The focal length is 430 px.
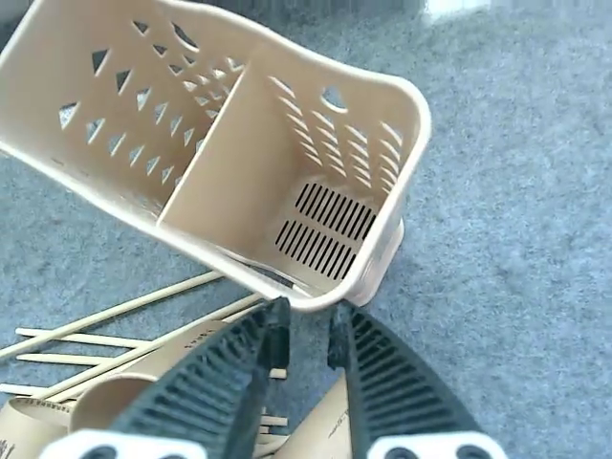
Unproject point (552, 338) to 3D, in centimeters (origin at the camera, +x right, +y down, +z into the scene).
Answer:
(13.4, 6.2, 24.7)

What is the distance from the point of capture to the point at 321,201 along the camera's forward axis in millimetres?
278

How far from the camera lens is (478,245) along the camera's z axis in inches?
10.32

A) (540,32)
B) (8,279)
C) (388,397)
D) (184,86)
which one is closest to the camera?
(388,397)

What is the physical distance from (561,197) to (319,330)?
16.6cm

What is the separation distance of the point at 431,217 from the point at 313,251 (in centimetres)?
7.7

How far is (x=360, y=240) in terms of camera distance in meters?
0.27

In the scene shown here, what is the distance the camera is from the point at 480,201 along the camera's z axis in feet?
0.87

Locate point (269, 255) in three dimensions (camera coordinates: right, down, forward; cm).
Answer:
(-3.2, 1.7, 28.0)

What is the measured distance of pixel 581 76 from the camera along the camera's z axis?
0.27 meters

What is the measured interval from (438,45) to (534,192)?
0.377 ft

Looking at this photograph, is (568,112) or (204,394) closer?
(204,394)

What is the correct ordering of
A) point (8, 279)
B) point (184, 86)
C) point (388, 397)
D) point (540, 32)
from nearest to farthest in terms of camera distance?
1. point (388, 397)
2. point (184, 86)
3. point (540, 32)
4. point (8, 279)

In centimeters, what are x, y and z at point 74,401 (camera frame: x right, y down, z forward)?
(-16.2, 11.4, 28.8)

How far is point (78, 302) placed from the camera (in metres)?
0.30

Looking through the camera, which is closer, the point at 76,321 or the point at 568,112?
the point at 568,112

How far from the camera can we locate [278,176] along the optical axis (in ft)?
0.85

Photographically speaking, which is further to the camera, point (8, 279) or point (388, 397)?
point (8, 279)

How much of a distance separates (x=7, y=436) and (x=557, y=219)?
334mm

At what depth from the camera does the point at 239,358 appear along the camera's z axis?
0.333 ft

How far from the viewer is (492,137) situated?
27.1 centimetres

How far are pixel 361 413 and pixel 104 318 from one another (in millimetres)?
259

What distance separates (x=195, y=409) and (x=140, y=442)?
0.044 ft
